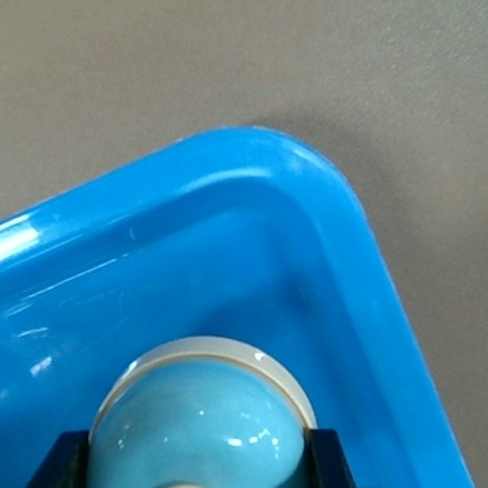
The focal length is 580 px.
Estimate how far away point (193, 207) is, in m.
0.170
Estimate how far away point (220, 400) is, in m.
0.135
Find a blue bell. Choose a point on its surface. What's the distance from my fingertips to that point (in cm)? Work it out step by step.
Where the fingertips would meet: at (197, 455), depth ≈ 16.4 cm
Blue bell: at (195, 482), depth ≈ 12.7 cm
Forward = object depth − fingertip depth = 12.7 − 16.4 = -3.7 cm
Right of the fingertips ≈ 0.2 cm
Down from the fingertips ≈ -0.7 cm
Distance = √(forward² + right² + down²) = √((-3.7)² + 0.2² + (-0.7)²) = 3.8 cm
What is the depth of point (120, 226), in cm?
16.3
